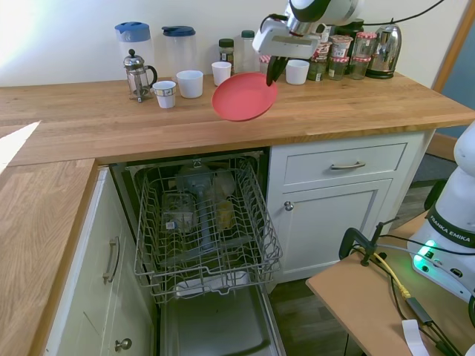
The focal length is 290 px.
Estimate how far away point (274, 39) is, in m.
0.717
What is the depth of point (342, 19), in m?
0.612
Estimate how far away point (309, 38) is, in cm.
76.6
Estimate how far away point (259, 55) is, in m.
0.728
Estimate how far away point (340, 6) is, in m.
0.569
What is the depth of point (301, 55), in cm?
80.0
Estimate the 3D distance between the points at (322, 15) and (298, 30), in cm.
15.0
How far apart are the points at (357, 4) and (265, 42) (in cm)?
21.4
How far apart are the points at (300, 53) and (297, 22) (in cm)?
20.0
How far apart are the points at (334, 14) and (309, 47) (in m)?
0.212
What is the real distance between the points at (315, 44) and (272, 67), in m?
0.130
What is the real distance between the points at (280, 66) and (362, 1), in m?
0.251
